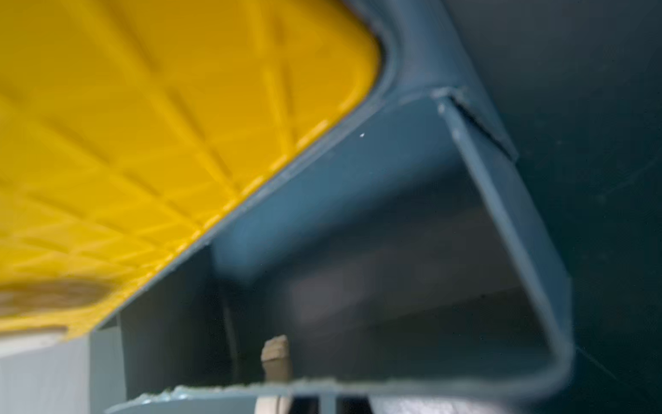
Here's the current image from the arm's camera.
Camera-wise, the spot at 11,391 or the teal bottom drawer near 393,238, which is closer?
teal bottom drawer near 393,238

Which has more distance from the camera: the spot at 529,193 or the spot at 134,164?
spot at 529,193

For the spot at 69,400 and the spot at 602,60, which is farther from the camera?
spot at 69,400

Which has the lower depth value, the spot at 617,55 or the spot at 391,308?
spot at 617,55

